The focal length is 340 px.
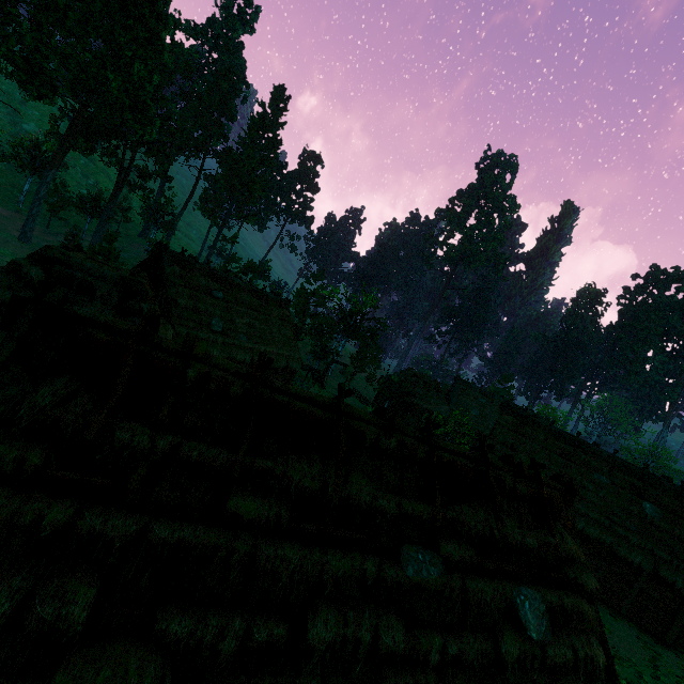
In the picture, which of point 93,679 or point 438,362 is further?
point 438,362

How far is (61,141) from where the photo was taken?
111ft

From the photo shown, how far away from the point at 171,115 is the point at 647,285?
282 feet

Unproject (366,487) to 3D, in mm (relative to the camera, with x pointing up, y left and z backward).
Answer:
(-2619, -432, -6141)

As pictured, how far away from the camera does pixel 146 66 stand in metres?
33.7

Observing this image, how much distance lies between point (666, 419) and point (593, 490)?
6662 cm

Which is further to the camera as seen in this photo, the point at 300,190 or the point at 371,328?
the point at 300,190

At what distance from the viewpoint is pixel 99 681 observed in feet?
11.4

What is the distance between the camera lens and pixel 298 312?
5775cm

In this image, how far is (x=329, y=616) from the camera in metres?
4.82

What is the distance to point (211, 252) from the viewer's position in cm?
5962

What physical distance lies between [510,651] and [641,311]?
82.9 m

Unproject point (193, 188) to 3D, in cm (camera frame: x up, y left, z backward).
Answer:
(2452, 2367, -5469)

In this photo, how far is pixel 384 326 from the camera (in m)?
51.2

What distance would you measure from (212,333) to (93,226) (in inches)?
1766

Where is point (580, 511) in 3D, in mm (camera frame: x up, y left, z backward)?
(-10316, -14547, -20828)

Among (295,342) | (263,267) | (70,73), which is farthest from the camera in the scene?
(263,267)

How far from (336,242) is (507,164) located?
4003 centimetres

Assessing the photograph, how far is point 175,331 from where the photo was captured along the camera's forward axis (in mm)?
18688

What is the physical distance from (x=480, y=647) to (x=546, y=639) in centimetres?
174

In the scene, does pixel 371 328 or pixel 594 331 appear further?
pixel 594 331

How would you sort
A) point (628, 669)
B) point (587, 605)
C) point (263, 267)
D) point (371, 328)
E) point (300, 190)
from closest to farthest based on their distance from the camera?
1. point (587, 605)
2. point (628, 669)
3. point (371, 328)
4. point (263, 267)
5. point (300, 190)

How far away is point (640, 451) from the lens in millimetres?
57250
